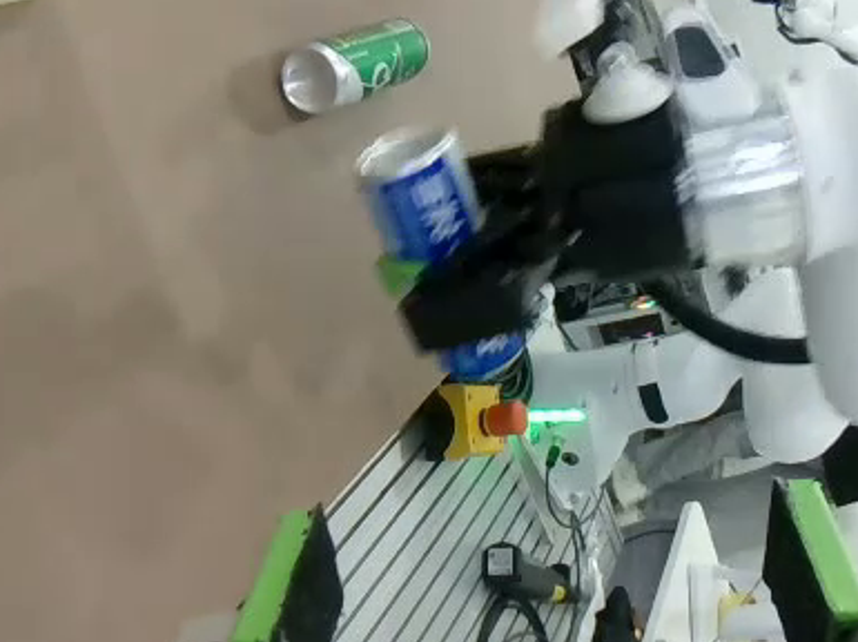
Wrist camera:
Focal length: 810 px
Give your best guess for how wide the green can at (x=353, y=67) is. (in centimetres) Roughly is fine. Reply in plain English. About 5 cm.
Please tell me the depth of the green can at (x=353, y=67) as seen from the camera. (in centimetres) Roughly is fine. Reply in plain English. Roughly 52 cm from the viewpoint.
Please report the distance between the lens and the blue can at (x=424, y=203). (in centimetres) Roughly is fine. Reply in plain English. That's 38 cm.
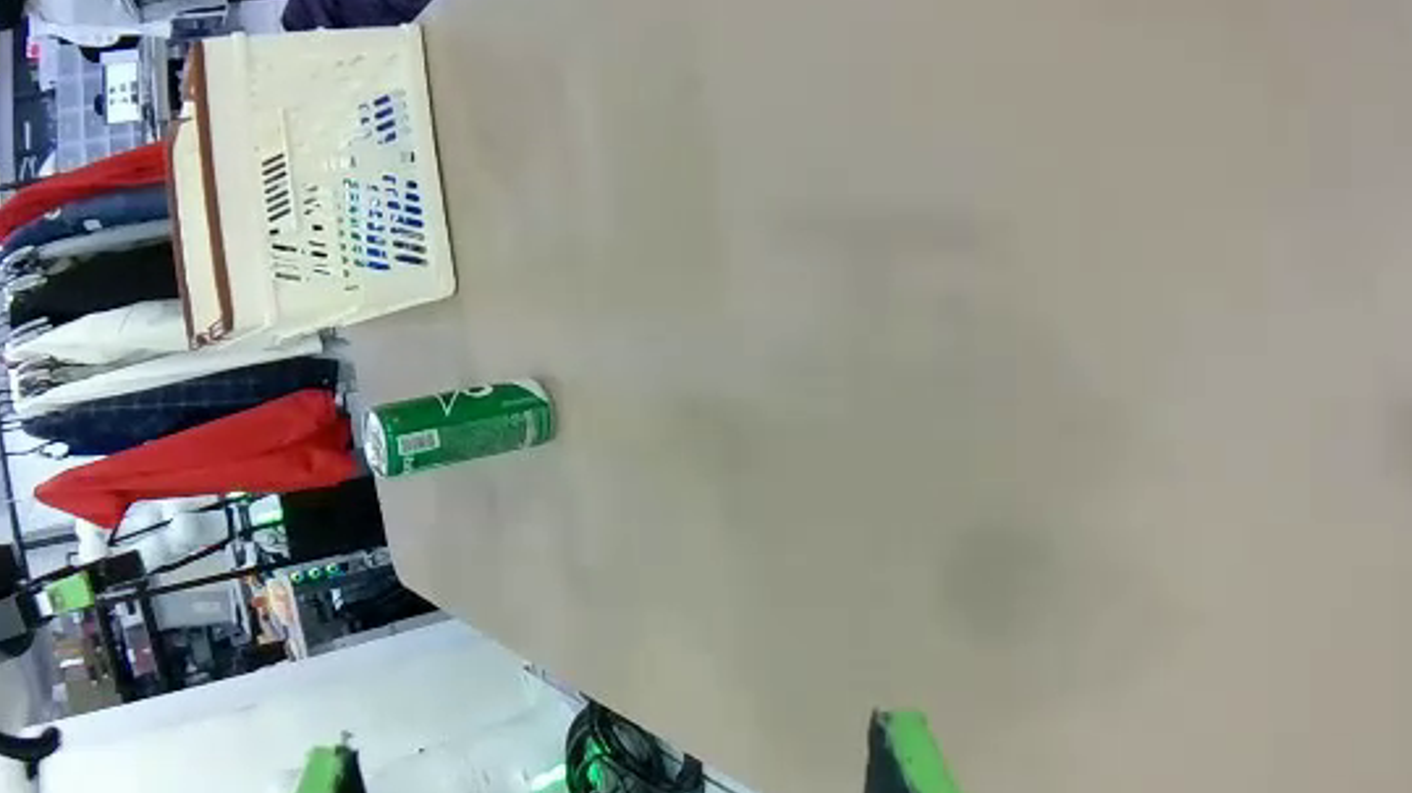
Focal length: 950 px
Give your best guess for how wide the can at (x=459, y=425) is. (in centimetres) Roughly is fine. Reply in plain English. About 5 cm.
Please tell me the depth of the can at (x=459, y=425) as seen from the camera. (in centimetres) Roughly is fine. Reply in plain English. Roughly 64 cm from the viewpoint.
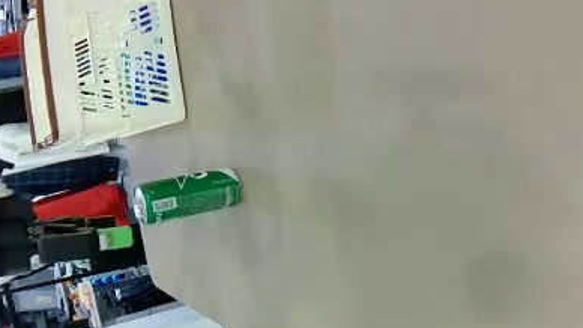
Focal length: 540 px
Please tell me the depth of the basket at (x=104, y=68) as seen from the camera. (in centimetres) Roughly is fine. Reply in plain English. Roughly 73 cm from the viewpoint.
